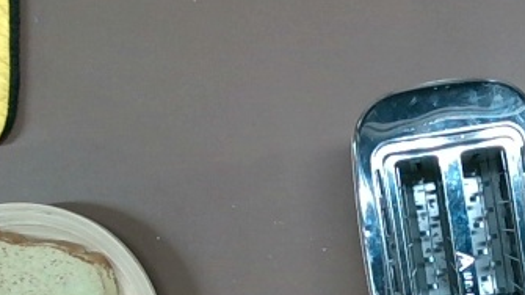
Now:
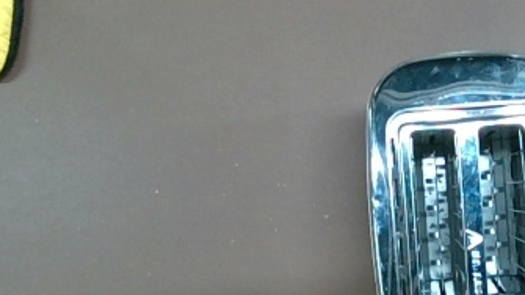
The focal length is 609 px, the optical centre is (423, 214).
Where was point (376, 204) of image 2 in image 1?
[367, 234]
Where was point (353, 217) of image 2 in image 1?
[350, 248]
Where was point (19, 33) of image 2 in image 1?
[17, 96]
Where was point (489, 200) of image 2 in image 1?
[480, 221]
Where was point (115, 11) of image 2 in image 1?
[107, 68]
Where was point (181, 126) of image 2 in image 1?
[177, 173]
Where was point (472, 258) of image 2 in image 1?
[464, 279]
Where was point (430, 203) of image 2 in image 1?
[423, 228]
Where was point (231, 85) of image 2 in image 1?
[222, 129]
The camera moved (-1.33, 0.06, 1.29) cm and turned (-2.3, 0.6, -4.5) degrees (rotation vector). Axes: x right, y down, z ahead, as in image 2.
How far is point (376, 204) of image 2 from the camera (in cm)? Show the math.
Match in image 1: (367, 234)
Lens distortion: small
Without the rotation = (367, 234) rotated by (2.3, -0.6, 4.5) degrees = (360, 205)
Parallax in x = 360 - 376 = -16 px
Pixels from centre = 360 - 423 = -63 px
Depth = (focal length × move right - pixels from centre × move ahead) / parallax = (609 × (-1.33) - (-63) × 1.29) / (-16) = (-809.97 - (-81.27)) / (-16) = -728.7 / (-16) = 45.5 cm
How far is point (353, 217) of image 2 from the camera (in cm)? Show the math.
Match in image 1: (350, 248)
Lens distortion: small
Without the rotation = (350, 248) rotated by (2.3, -0.6, 4.5) degrees = (342, 217)
Parallax in x = 342 - 353 = -11 px
Pixels from centre = 342 - 423 = -81 px
Depth = (focal length × move right - pixels from centre × move ahead) / parallax = (609 × (-1.33) - (-81) × 1.29) / (-11) = (-809.97 - (-104.49)) / (-11) = -705.48 / (-11) = 64.1 cm
